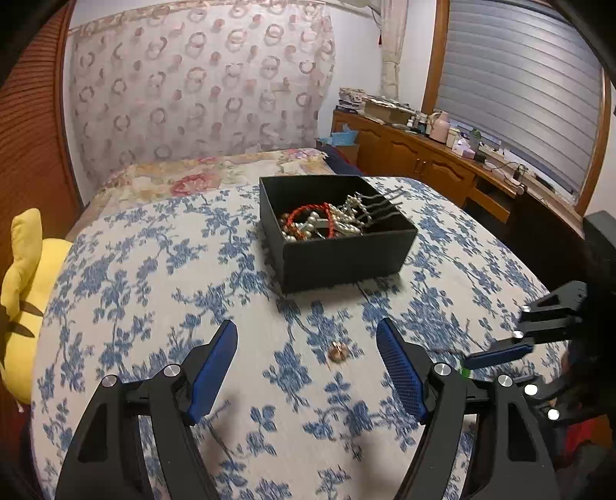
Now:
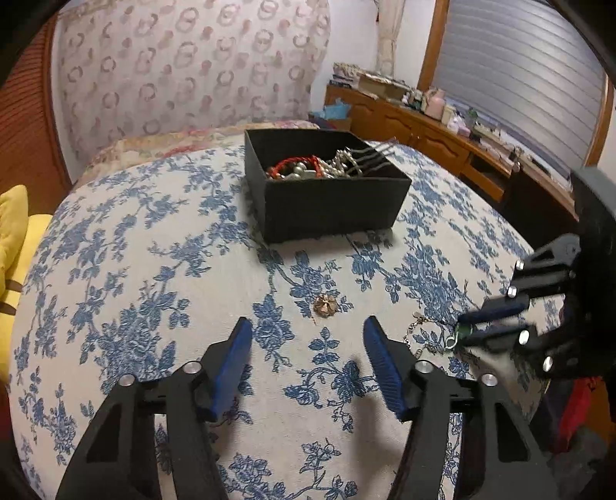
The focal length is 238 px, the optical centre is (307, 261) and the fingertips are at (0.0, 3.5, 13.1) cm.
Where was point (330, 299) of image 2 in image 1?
[343, 347]
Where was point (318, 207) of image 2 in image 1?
[332, 262]
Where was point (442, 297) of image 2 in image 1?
[445, 338]
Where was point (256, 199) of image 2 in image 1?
[272, 247]
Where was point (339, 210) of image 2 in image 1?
[350, 263]
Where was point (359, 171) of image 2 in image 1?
[368, 218]
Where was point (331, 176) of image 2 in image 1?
[342, 225]
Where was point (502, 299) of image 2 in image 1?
[507, 341]
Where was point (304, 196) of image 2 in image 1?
[319, 254]
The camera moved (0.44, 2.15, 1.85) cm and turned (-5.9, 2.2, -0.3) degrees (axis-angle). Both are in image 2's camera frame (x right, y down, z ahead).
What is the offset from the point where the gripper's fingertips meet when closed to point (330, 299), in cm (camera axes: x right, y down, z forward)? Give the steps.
In image 1: (343, 347)
Lens distortion: too large to triangulate
Estimated depth ≈ 15.9 cm
Right of the camera = (x - centre x) · depth / focal length = (330 - 307) · 15.9 / 238 = 1.5 cm
Down from the camera = (y - centre y) · depth / focal length = (299 - 261) · 15.9 / 238 = 2.5 cm
Offset = (right, down, depth) - fingertips = (1.5, 2.5, 15.9) - (0.0, 3.5, 13.1) = (1.5, -1.0, 2.8) cm
Between the fingers? no
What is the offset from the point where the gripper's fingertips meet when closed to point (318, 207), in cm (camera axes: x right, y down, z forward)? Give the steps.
In image 1: (332, 262)
Lens distortion: small
Corrected for the turn = (332, 262) rotated by (5.9, -2.2, 0.3) degrees = (323, 238)
Shift in y = 238 - 207 = 31 px
Pixels from centre = 238 - 261 = -23 px
Depth = (focal length · move down - pixels from centre · move ahead) / shift = (238 · 2.15 - (-23) · 1.85) / 31 = (511.7 - (-42.55)) / 31 = 554.25 / 31 = 17.9 cm
Right of the camera = (x - centre x) · depth / focal length = (318 - 307) · 17.9 / 238 = 0.8 cm
Down from the camera = (y - centre y) · depth / focal length = (207 - 261) · 17.9 / 238 = -4.1 cm
Offset = (right, down, depth) - fingertips = (0.8, -4.1, 17.9) - (0.0, 3.5, 13.1) = (0.8, -7.6, 4.8) cm
Between the fingers? no
